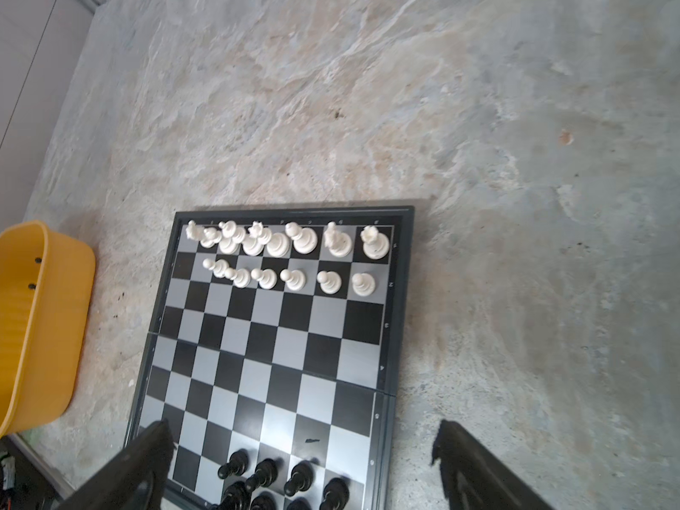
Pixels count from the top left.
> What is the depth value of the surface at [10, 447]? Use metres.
Estimated at 0.320 m.
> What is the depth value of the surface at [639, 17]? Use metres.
Estimated at 0.231 m.
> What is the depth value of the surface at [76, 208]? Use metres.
Estimated at 0.412 m.
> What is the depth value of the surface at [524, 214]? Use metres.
Estimated at 0.219 m.
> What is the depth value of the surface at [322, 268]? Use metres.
Estimated at 0.231 m.
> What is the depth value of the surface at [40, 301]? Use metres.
Estimated at 0.285 m.
